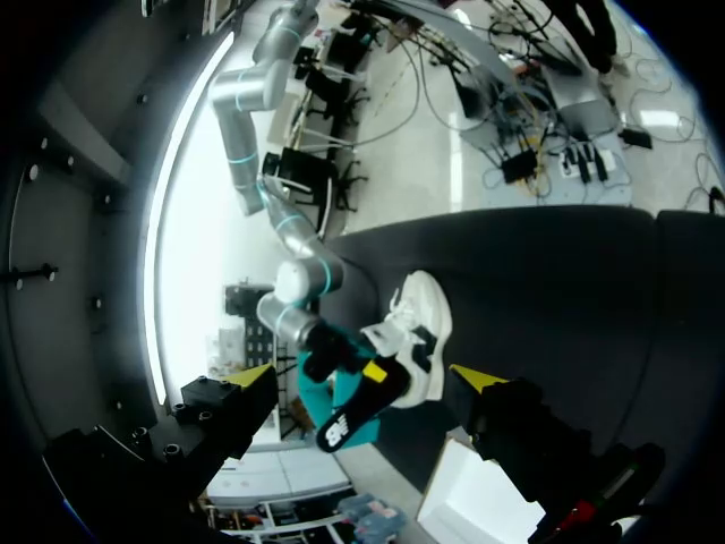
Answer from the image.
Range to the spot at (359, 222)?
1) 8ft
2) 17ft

1) 8ft

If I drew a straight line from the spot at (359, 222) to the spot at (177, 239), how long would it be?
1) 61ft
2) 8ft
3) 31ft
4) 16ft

2) 8ft

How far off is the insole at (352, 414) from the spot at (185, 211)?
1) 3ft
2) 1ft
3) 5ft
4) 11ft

4) 11ft

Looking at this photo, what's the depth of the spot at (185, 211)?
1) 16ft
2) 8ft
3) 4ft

2) 8ft

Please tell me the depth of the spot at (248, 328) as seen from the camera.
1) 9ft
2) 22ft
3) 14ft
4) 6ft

1) 9ft

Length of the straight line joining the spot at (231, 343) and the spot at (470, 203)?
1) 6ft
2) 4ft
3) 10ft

3) 10ft

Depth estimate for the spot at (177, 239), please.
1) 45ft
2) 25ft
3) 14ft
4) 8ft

4) 8ft

